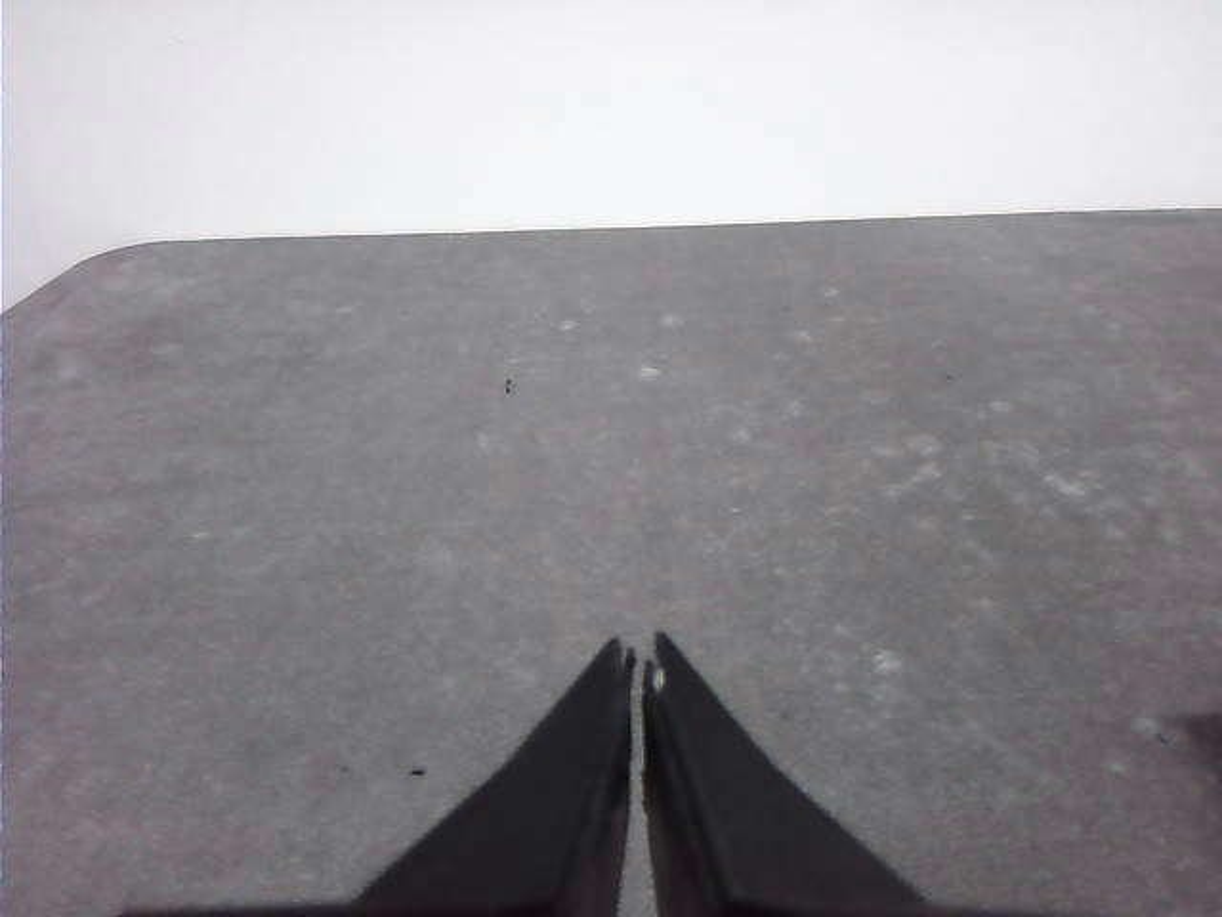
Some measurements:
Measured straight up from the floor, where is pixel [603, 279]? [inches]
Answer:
0 inches.
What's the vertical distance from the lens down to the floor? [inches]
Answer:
8 inches.
